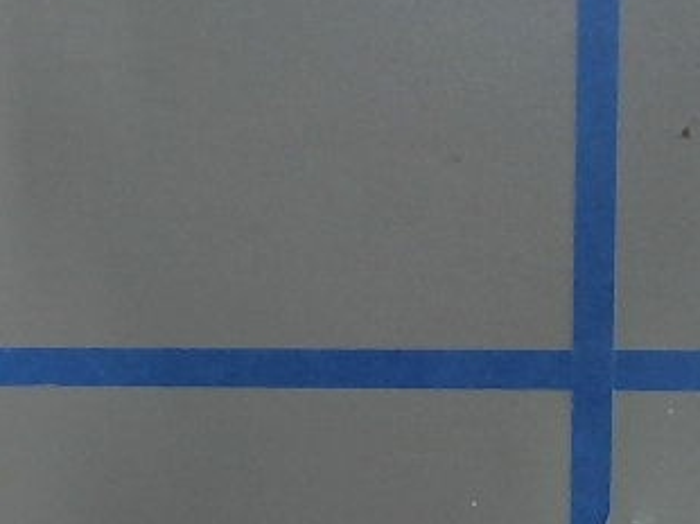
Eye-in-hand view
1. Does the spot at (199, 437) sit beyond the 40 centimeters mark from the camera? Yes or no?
No.
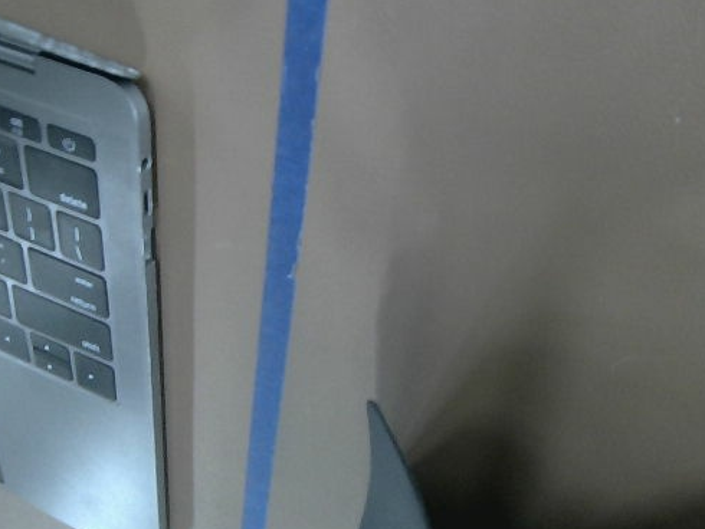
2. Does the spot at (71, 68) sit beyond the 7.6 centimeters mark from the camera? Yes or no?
Yes.
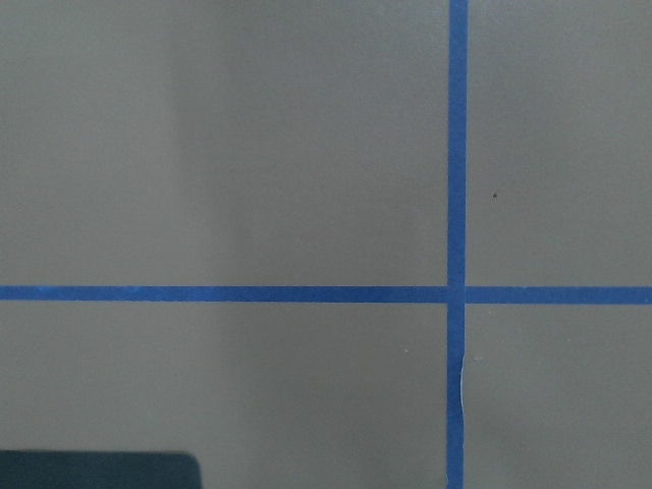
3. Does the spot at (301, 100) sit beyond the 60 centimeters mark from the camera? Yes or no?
No.
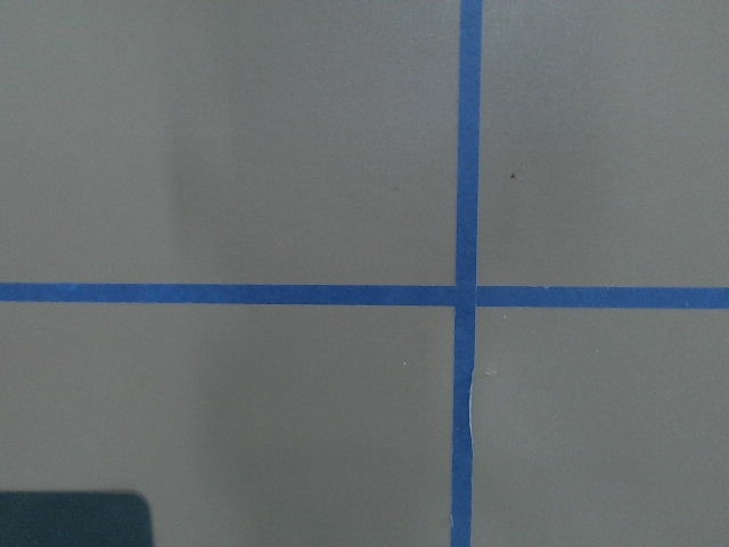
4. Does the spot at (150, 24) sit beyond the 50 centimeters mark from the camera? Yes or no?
No.
